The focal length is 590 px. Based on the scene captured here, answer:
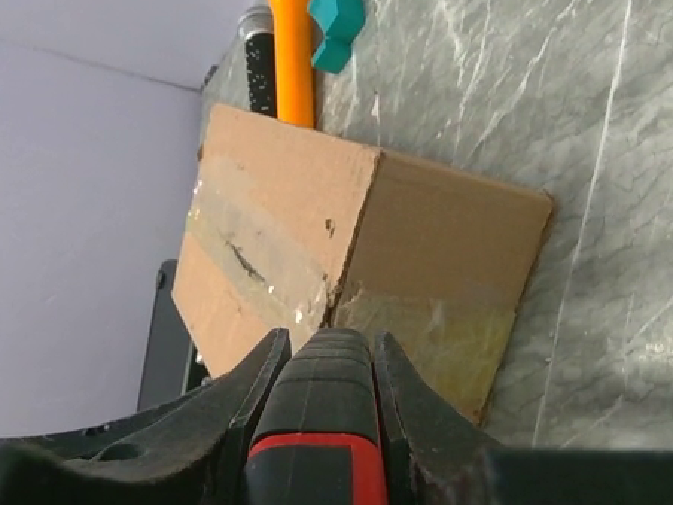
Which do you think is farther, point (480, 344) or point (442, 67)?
point (442, 67)

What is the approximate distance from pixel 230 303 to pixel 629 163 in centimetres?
22.4

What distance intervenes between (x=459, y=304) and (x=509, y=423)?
68mm

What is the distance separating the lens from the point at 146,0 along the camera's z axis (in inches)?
31.62

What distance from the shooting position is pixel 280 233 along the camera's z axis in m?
0.297

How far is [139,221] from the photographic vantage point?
88.7 centimetres

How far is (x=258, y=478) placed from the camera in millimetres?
71

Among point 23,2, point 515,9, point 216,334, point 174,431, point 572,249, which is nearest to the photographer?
point 174,431

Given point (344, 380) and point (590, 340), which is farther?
point (590, 340)

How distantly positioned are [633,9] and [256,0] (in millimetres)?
628

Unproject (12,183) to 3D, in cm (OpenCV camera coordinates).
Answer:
(-44.6, -9.4, 81.6)

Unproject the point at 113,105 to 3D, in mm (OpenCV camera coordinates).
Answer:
(-344, -228, 919)

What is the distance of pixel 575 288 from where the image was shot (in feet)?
0.853

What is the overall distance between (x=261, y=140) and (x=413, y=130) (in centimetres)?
11.1

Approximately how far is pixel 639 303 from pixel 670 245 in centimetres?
2.6

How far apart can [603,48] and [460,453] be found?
25.2cm

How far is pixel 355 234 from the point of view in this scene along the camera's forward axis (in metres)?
0.235

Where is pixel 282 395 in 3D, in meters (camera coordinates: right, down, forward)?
(-0.009, 0.023, 0.095)

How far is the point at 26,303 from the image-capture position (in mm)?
784

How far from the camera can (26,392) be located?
755 mm

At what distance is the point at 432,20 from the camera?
1.301ft

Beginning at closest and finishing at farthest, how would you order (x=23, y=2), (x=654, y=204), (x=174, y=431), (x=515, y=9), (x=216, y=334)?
(x=174, y=431) → (x=654, y=204) → (x=515, y=9) → (x=216, y=334) → (x=23, y=2)
